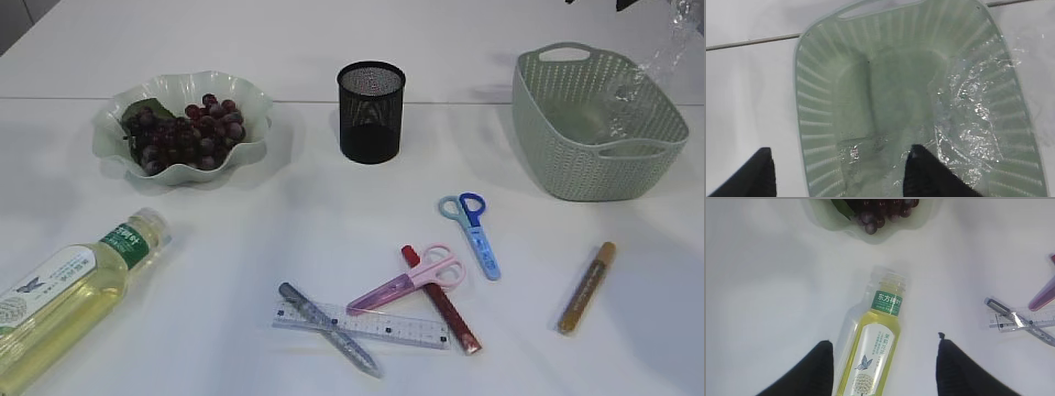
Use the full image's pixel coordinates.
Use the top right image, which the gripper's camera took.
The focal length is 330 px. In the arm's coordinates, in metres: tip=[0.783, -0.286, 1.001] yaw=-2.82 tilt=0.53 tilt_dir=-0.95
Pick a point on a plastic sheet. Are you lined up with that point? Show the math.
Plastic sheet: at (975, 119)
Where the gripper would land: (869, 127)
Error right in the picture ≈ 0.095 m
Error up in the picture ≈ 0.009 m
Picture right, in the arm's axes = (cos(yaw), sin(yaw)) = (cos(-2.82), sin(-2.82)) = (-0.949, -0.316)
Picture up, in the arm's axes = (-sin(yaw), cos(yaw)) = (0.316, -0.949)
Move = error right * picture right + error up * picture up = 0.095 * (-0.949, -0.316) + 0.009 * (0.316, -0.949) = (-0.087, -0.039) m
Goal = tip + move = (0.783, -0.286) + (-0.087, -0.039) = (0.696, -0.325) m
Distance to move = sqrt((-0.087)^2 + (-0.039)^2) = 0.095 m
Lined up (within 0.02 m)? 0.095 >= 0.02, so no
